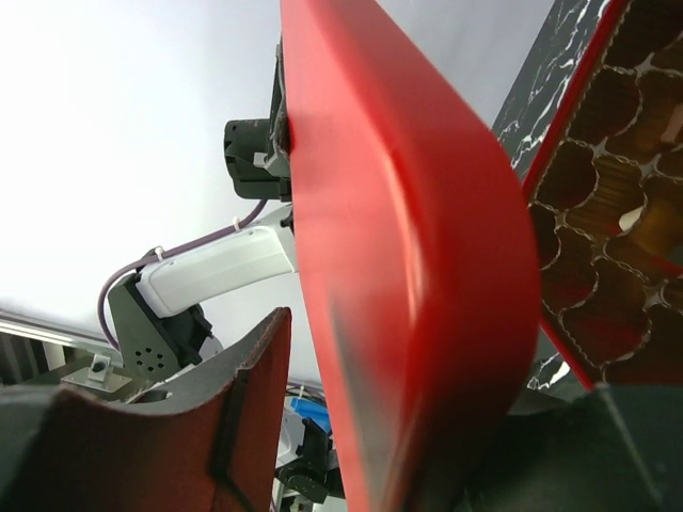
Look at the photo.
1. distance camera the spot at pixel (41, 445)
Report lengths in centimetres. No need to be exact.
approx. 3 cm
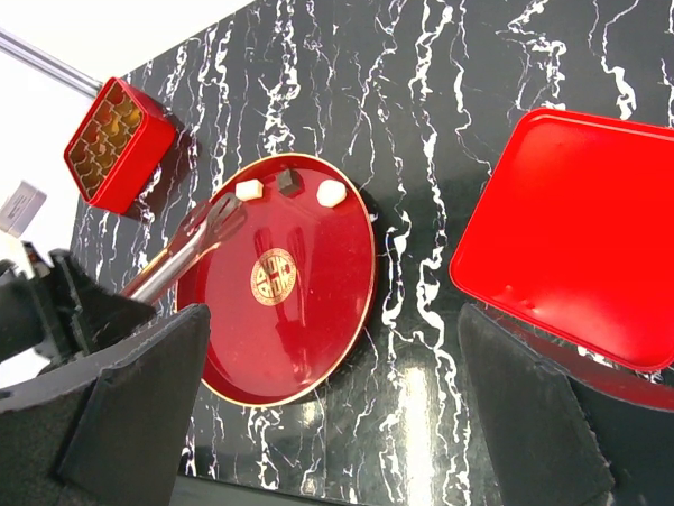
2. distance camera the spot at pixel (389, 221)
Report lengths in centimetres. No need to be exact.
approx. 47 cm
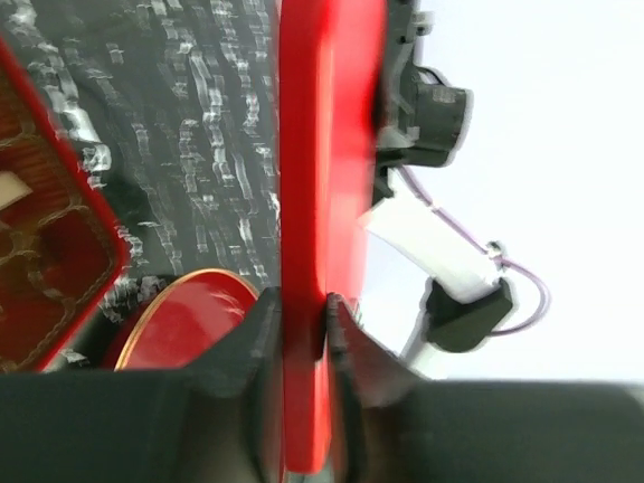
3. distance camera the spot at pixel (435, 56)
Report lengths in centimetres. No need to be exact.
approx. 80 cm
